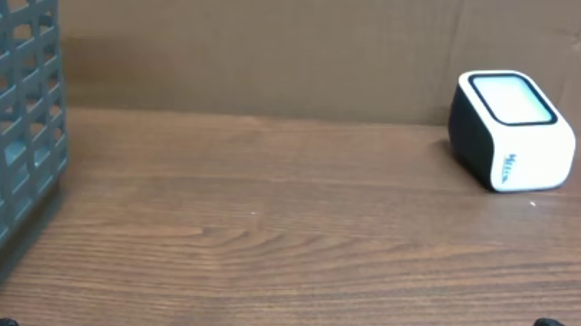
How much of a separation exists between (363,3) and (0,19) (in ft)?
1.32

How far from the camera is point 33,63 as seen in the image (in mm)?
335

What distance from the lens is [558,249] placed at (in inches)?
15.92

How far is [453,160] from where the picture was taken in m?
0.54

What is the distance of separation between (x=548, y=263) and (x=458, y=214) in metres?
0.09

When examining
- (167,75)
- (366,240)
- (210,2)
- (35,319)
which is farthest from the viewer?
(167,75)

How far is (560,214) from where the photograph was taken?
17.72 inches

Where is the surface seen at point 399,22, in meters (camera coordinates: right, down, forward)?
(0.130, -0.170, 0.577)

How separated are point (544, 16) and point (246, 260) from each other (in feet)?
1.50

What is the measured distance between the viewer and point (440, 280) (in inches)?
14.22

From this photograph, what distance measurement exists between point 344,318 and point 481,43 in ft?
1.35

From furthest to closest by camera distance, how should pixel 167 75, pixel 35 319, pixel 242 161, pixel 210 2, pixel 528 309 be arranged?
pixel 167 75
pixel 210 2
pixel 242 161
pixel 528 309
pixel 35 319

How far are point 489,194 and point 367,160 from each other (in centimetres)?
13.1

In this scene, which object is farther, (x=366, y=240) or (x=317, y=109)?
(x=317, y=109)

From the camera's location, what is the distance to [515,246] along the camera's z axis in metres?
0.40

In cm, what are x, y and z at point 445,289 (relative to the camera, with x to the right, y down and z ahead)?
(11.6, 9.5, 35.3)

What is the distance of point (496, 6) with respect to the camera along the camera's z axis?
0.56 m

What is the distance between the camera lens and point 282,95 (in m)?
0.63

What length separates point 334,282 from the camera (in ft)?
1.16

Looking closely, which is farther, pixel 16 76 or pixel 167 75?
pixel 167 75

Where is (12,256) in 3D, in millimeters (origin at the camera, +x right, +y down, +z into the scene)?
(-216, 72, 348)

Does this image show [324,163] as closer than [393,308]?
No

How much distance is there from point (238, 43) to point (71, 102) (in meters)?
0.25
